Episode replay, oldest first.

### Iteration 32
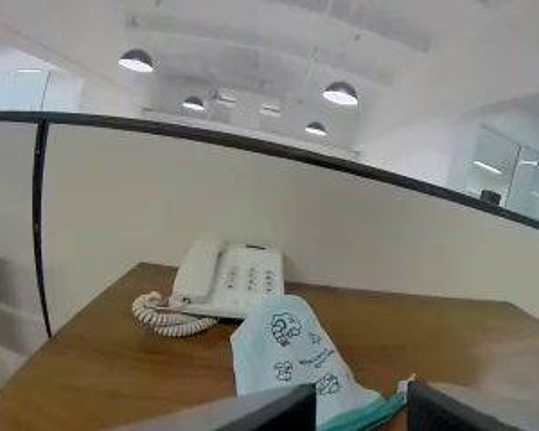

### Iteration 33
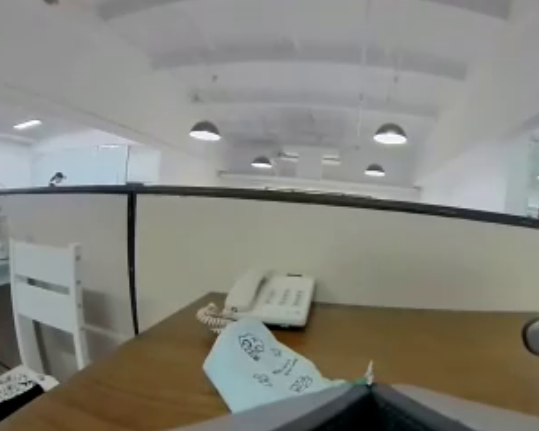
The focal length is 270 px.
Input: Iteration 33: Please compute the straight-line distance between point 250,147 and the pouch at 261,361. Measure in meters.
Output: 6.11
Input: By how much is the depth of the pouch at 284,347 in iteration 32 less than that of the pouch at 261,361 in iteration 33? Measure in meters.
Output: 0.05
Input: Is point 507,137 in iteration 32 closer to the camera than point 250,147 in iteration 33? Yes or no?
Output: Yes.
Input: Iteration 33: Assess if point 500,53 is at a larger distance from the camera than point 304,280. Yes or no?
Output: Yes.
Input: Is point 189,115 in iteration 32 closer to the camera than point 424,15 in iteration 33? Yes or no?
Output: No.
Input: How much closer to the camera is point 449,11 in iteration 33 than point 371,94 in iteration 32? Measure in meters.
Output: 2.49
